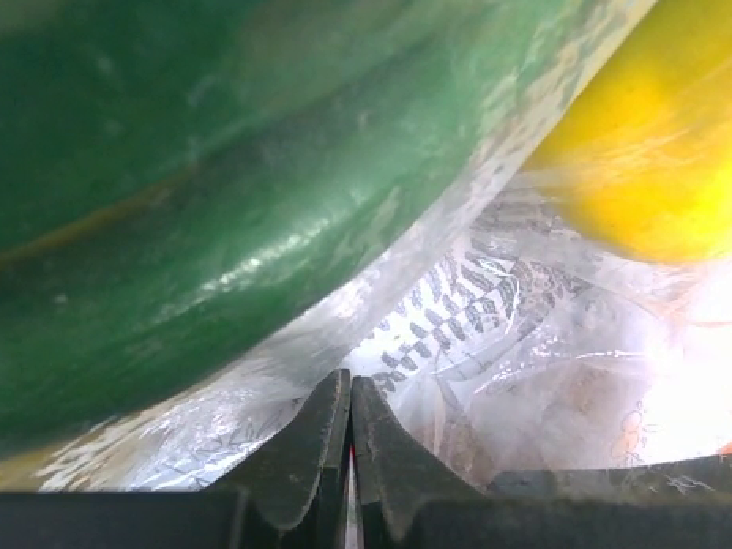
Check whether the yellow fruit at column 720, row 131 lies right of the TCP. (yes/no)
Yes

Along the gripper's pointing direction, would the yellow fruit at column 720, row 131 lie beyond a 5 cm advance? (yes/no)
No

